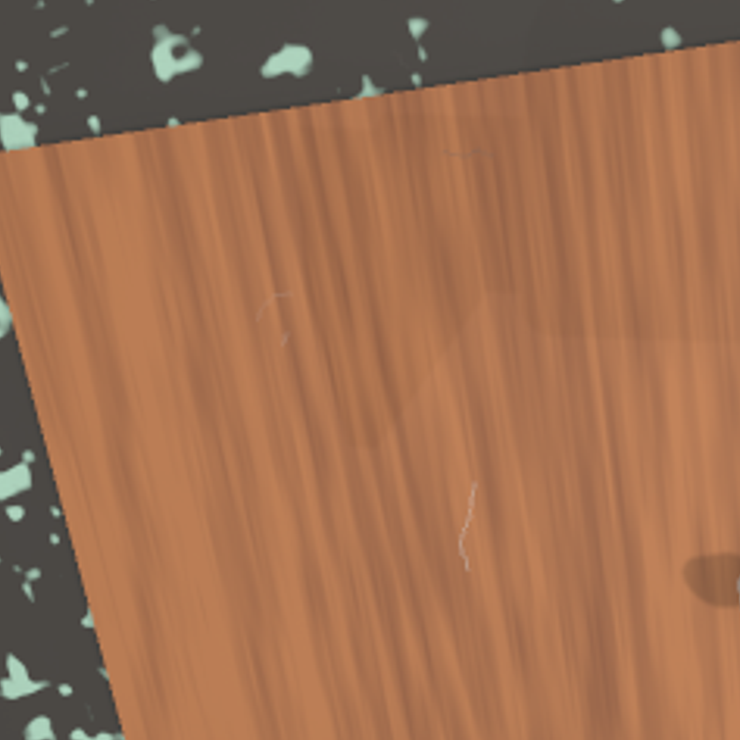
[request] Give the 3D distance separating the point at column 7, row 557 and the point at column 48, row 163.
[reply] about 7.2 cm
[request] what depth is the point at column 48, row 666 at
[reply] about 23.4 cm
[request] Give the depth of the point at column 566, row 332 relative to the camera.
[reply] about 20.3 cm
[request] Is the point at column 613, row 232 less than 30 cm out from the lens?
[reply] yes
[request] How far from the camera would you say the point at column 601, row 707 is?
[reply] about 21.8 cm
